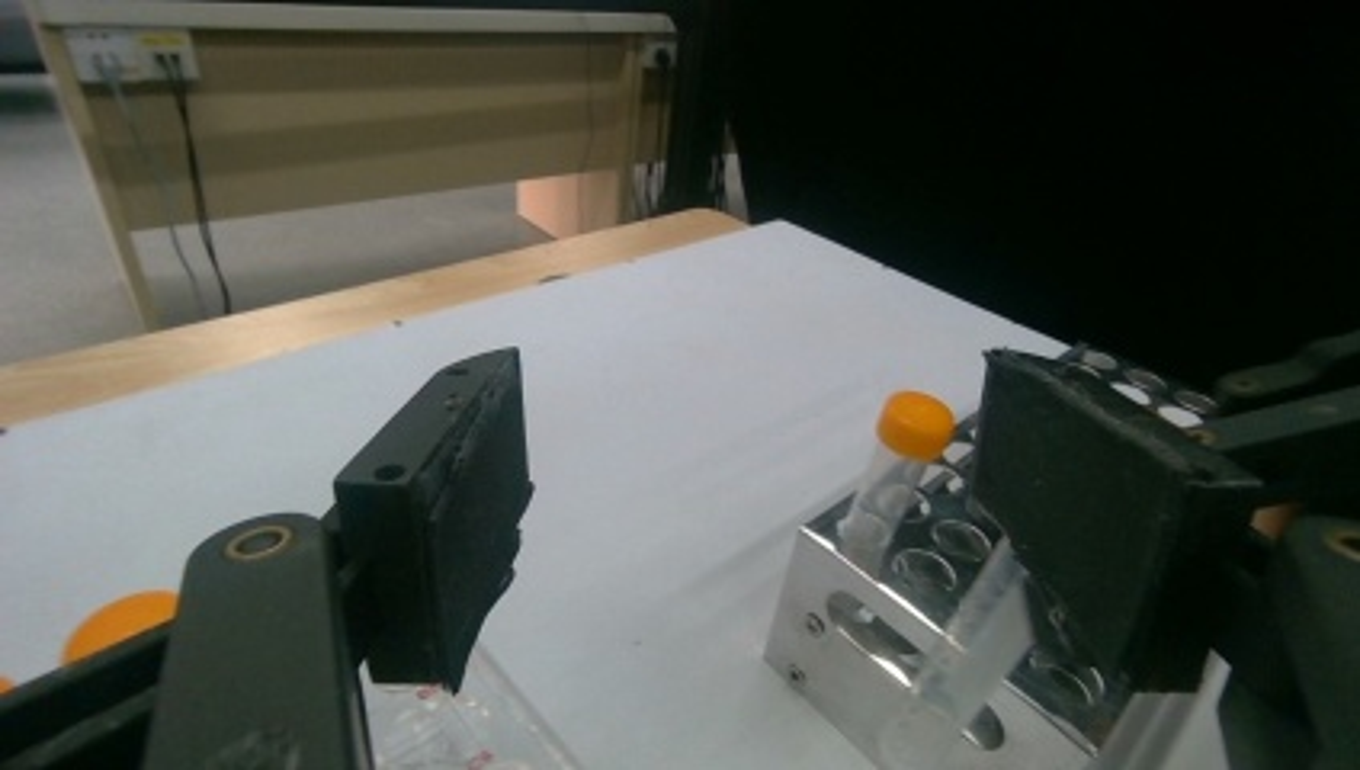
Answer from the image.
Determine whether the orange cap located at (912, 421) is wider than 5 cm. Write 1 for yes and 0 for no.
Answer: 0
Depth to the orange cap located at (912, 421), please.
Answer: 20.1 cm.
